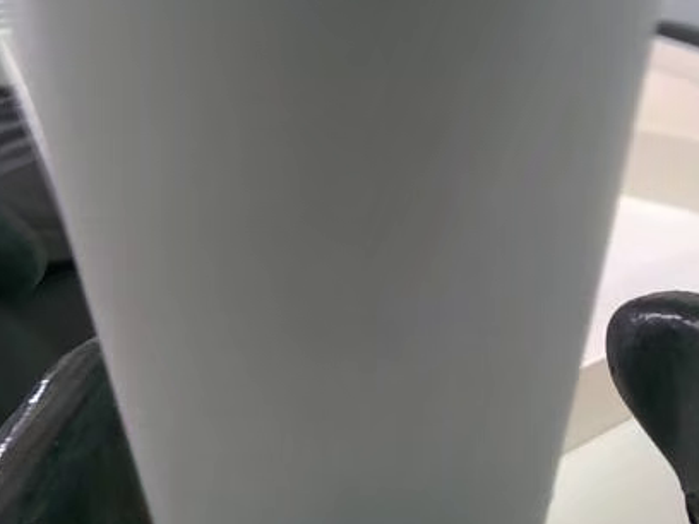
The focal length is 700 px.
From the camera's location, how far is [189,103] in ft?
0.164

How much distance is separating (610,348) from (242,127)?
0.065 meters

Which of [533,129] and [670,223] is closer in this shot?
[533,129]

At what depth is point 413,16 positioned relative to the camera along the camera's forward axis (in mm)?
45

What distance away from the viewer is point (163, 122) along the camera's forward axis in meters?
0.050

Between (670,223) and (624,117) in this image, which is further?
(670,223)

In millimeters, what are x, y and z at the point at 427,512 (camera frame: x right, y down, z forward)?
(7, 22, 62)

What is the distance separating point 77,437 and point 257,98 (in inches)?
1.48

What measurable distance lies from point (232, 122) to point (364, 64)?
0.011 meters

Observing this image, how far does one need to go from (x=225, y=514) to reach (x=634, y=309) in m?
0.058

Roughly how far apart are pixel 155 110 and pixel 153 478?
1.42 inches

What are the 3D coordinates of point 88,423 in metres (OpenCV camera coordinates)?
(-0.025, 0.015, 0.067)

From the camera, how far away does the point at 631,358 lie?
0.292 ft

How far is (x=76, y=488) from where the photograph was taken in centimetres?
6.3

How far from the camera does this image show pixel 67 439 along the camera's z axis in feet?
0.214

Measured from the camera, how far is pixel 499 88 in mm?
47

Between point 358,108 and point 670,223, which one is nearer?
point 358,108

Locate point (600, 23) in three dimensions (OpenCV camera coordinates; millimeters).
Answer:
(17, -16, 47)

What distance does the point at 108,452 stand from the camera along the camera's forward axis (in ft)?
0.219

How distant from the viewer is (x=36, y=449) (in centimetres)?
6.4
